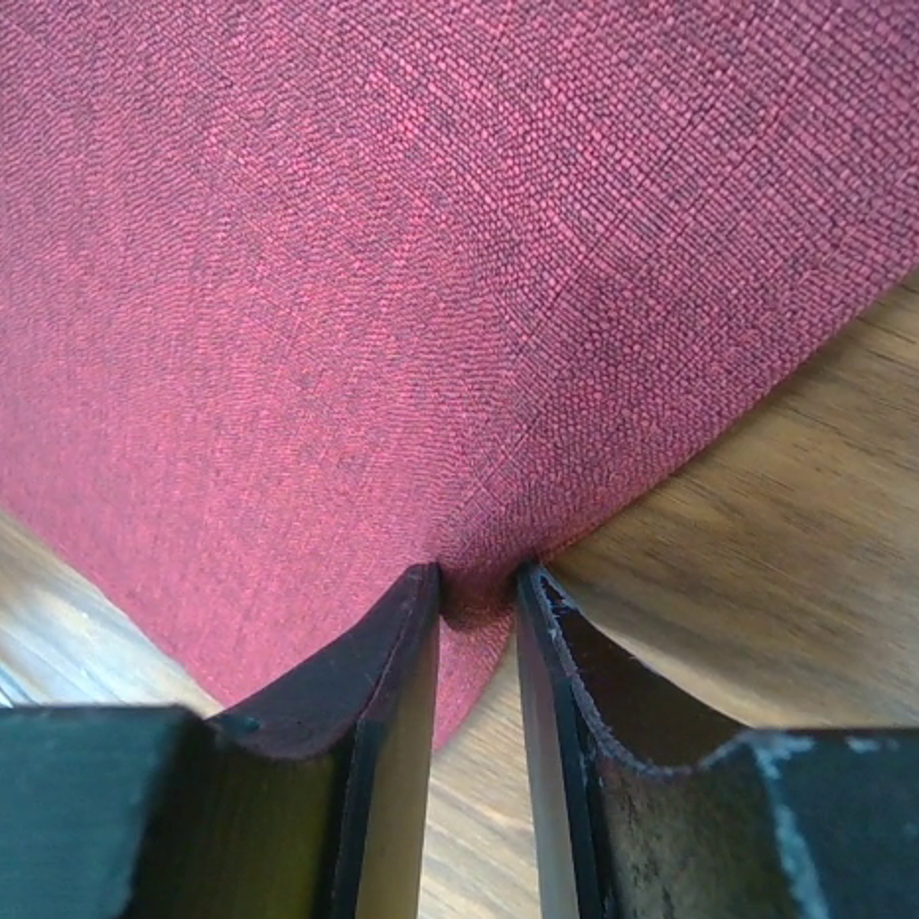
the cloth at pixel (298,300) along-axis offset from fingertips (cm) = 3.6
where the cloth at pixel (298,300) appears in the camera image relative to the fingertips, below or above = above
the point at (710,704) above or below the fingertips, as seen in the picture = below
